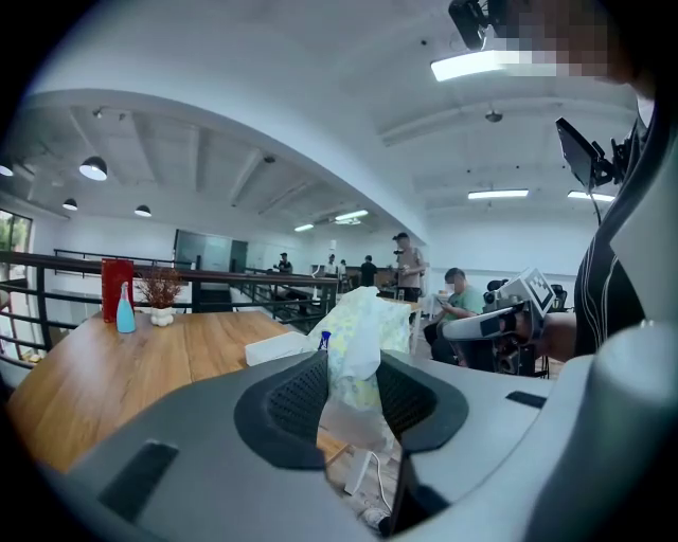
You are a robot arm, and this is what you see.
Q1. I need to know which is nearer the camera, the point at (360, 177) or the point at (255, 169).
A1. the point at (360, 177)

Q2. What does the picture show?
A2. A wide-angle view from a gripper in a large white room with a wooden table, railings, ceiling lights and several people in the background.

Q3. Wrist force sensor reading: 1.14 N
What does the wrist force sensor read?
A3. 1.14 N

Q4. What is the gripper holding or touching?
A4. A pale, yellow-patterned soft item

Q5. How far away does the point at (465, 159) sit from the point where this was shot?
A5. 2.38 m

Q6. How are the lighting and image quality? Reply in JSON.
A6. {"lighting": "bright indoor lighting", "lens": "wide-angle with dark, distorted edges", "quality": "slightly soft, with a face pixelated"}

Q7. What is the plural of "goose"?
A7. Geese

